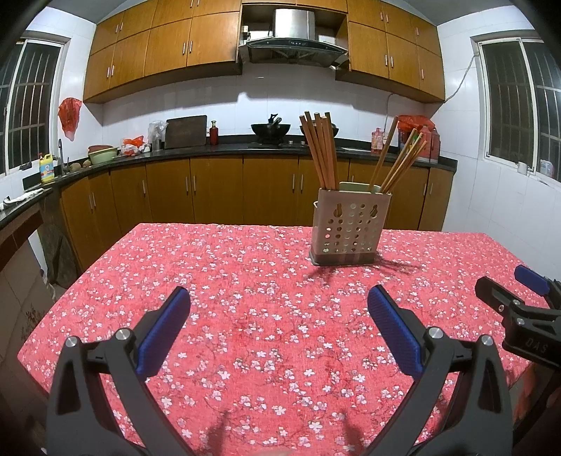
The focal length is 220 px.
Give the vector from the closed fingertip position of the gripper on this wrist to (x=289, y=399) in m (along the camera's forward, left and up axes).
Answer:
(0.032, -0.010, -0.133)

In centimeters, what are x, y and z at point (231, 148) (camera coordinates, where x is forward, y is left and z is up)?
(144.5, 34.4, 57.8)

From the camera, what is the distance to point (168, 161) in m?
1.337

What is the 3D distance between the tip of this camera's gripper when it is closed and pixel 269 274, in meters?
0.235

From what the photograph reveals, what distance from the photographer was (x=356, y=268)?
37.9 cm

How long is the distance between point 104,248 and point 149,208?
0.510 metres

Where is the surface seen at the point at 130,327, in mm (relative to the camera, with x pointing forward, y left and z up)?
(216, 200, -133)

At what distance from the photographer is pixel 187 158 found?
1.344 meters

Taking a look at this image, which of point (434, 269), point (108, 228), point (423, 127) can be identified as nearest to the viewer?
point (434, 269)

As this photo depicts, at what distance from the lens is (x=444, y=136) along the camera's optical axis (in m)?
1.557

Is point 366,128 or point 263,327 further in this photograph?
point 366,128

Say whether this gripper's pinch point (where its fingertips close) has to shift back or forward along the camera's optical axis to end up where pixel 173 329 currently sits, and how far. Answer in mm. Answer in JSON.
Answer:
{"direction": "back", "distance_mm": 47}

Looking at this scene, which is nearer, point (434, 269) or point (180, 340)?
point (180, 340)

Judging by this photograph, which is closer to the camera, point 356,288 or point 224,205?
point 356,288

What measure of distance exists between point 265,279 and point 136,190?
1553mm

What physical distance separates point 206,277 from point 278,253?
15.2 cm

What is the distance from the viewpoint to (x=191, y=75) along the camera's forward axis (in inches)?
56.42

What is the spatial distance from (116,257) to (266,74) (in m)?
1.955

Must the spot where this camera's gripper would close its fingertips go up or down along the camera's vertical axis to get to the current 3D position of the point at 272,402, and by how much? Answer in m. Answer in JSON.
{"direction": "down", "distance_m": 0.133}

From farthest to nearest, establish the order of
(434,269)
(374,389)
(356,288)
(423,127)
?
1. (423,127)
2. (434,269)
3. (356,288)
4. (374,389)

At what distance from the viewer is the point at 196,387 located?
0.164 metres

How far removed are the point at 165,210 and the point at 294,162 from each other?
1.025 m

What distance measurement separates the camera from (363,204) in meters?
0.341

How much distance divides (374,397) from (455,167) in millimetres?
2189

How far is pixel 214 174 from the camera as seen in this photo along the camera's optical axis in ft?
4.622

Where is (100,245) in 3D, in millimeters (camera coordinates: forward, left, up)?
(1209, 1357, -123)

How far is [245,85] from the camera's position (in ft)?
5.390
